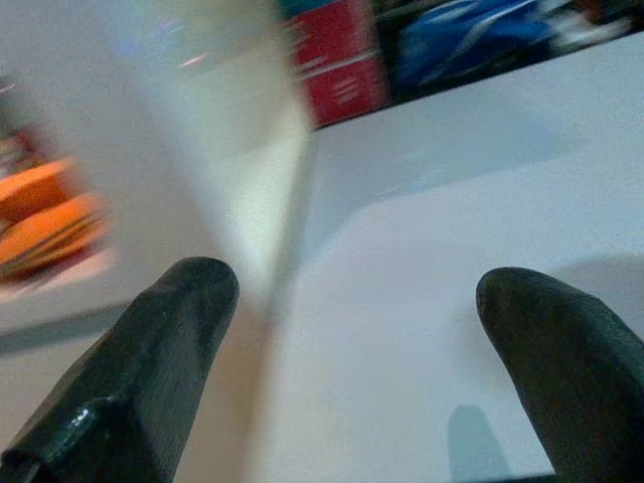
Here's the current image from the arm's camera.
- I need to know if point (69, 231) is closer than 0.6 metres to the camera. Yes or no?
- yes
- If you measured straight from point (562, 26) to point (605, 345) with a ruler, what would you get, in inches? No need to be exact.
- 41 inches
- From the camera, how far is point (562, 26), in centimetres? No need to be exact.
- 87 centimetres
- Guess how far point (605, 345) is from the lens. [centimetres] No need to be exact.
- 6 centimetres
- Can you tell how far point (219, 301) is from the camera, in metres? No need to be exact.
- 0.09 metres
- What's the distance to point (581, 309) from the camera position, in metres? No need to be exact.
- 0.07 metres
